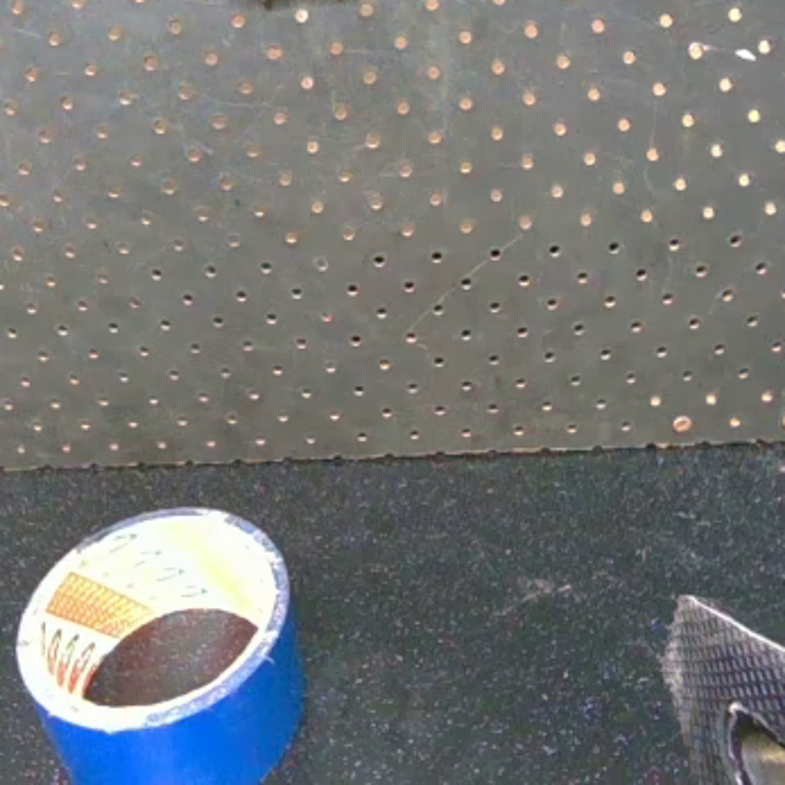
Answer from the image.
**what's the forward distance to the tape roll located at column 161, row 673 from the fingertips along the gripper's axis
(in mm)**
About 119 mm

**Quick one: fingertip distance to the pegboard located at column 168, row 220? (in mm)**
About 266 mm

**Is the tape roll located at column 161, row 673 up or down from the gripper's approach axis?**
Down

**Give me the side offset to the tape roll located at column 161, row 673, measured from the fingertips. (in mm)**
63 mm left

